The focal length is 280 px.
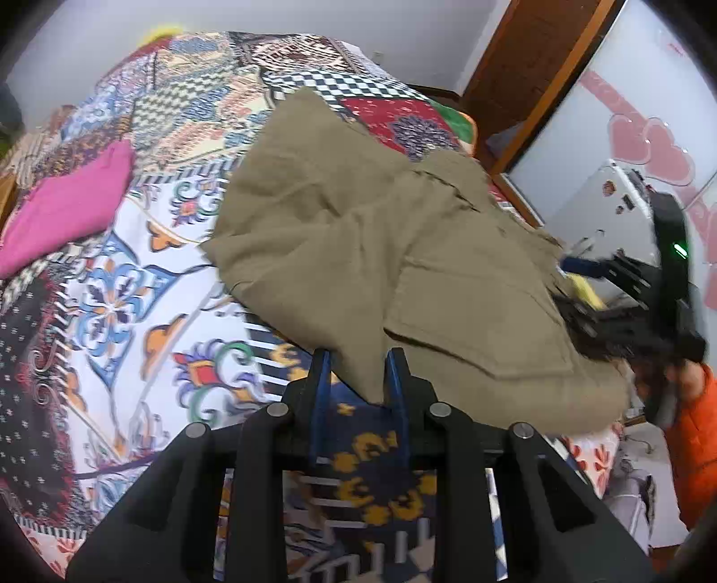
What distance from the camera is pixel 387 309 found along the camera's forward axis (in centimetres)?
12.8

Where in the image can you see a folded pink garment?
(67, 207)

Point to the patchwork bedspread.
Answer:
(117,287)

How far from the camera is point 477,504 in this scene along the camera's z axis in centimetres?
4.2

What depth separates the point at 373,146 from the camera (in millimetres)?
183

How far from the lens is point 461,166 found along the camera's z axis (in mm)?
184

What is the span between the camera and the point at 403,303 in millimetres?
131

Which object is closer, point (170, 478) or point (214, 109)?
point (170, 478)

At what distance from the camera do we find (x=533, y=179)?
1.075 meters

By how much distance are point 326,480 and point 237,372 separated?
0.064 m

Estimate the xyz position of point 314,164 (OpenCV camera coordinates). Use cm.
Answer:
(-2.9, -8.0, 16.2)

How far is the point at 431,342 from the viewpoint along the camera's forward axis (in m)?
0.121

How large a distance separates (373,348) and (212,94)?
32.1cm

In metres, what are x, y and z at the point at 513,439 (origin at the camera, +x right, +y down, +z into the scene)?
(0.044, 0.043, 0.061)

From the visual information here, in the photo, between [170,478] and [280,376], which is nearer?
[170,478]

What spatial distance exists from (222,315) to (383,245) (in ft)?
0.308

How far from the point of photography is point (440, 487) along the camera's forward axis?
5.3 cm

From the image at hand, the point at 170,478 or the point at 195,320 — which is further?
the point at 195,320

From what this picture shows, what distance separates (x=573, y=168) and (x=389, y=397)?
52.52 inches
